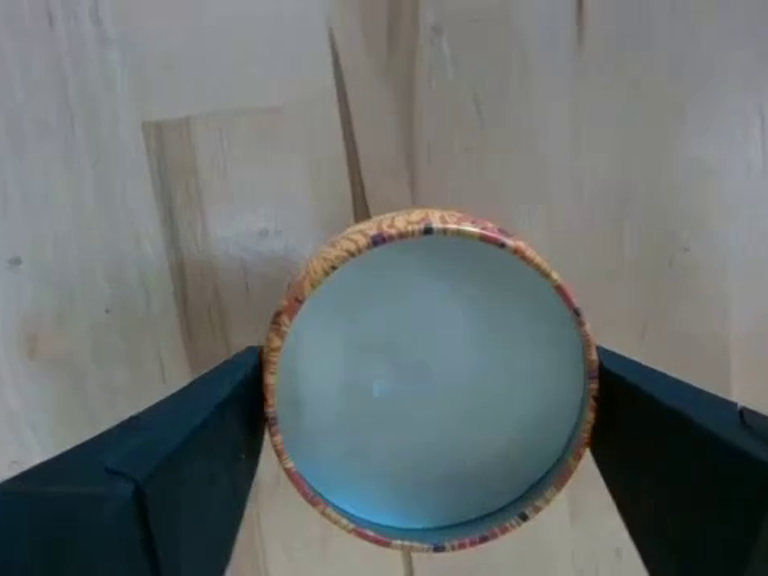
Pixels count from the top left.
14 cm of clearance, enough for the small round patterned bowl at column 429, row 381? yep
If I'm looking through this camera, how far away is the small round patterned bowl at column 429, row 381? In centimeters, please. 9.7 cm
